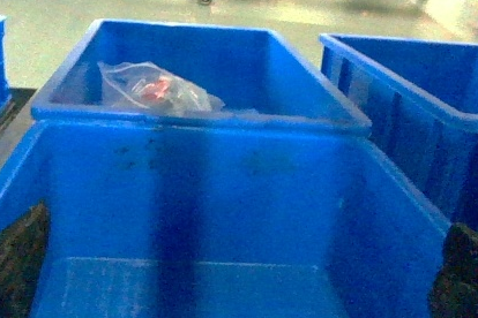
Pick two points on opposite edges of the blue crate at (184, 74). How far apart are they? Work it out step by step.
Actual size ≈ 34.8 cm
Edge pixels: (59, 68), (328, 82)
Apparent size = √((328 - 59)² + (82 - 68)²) = 269 px
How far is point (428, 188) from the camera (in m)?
0.545
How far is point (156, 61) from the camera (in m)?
0.896
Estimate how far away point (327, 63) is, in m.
0.882
